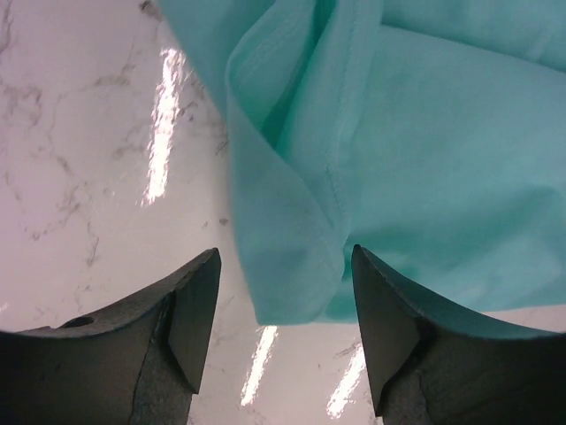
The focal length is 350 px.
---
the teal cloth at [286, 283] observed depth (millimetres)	182
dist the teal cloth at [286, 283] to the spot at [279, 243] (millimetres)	23
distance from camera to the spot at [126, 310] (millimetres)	83
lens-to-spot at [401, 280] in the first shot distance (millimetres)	108
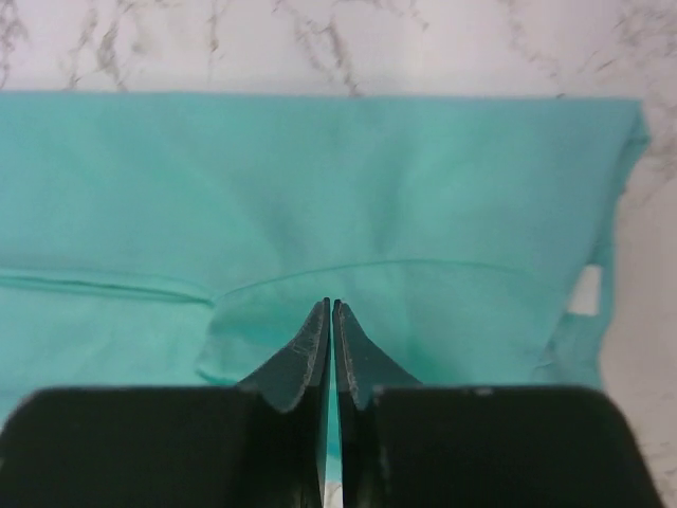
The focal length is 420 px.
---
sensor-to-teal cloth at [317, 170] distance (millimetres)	243
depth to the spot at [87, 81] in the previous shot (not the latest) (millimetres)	164
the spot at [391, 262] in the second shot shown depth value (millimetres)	236
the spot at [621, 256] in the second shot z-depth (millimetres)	222
